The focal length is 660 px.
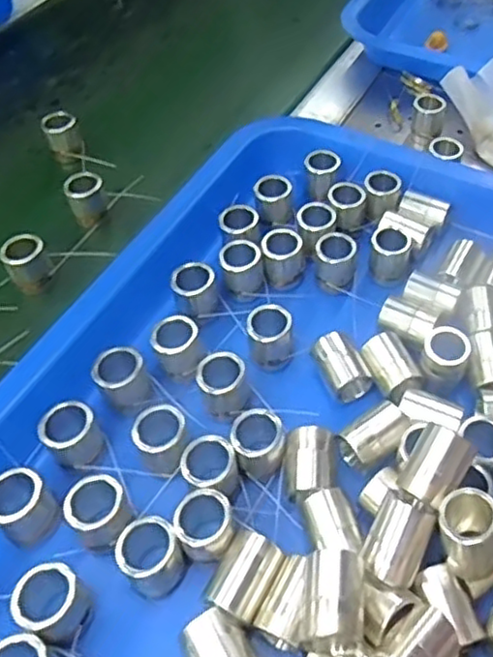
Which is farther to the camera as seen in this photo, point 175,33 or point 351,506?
point 175,33

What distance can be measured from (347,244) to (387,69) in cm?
23.2

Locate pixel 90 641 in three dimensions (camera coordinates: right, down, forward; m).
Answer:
(-0.058, 0.121, 0.295)

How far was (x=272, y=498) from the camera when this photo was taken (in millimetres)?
313

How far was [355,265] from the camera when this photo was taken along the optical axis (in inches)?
15.07

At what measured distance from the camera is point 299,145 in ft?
1.374

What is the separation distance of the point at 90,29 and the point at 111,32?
2.2 centimetres

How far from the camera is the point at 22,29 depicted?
607 millimetres

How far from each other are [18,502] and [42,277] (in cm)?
15.2

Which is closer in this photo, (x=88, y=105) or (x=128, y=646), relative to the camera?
(x=128, y=646)

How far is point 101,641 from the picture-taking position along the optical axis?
29.5 cm

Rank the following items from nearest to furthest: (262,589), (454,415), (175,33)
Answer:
1. (262,589)
2. (454,415)
3. (175,33)

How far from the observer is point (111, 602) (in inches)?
11.95

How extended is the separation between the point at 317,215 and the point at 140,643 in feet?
0.743

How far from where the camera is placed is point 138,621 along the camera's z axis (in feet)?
0.983

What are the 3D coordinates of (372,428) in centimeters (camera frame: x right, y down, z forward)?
(6.0, 4.5, 30.9)

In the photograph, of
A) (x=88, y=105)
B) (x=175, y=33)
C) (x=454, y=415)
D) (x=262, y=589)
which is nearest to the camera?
(x=262, y=589)

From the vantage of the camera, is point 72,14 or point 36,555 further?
point 72,14

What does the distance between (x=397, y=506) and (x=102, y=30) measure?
51.6 cm

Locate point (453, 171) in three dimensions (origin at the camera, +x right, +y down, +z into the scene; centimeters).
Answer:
(13.2, -10.0, 39.4)

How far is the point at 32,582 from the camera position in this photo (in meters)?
0.283

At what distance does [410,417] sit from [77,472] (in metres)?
0.156

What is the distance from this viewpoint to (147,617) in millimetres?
300
